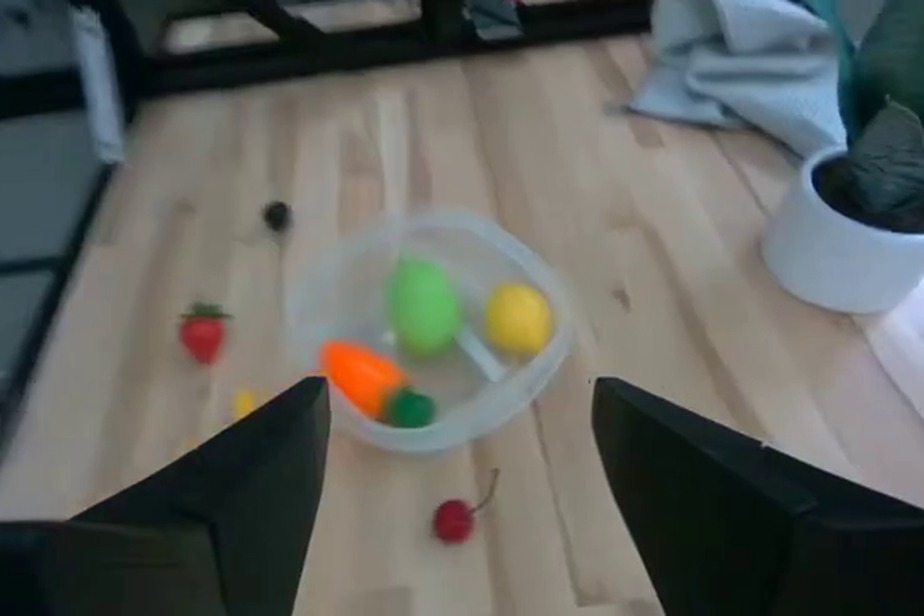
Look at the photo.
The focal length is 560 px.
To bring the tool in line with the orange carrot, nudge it left.
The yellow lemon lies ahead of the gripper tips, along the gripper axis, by 9.4 inches.
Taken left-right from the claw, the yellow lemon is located 1.9 inches to the right.
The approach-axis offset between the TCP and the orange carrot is 8.4 inches.
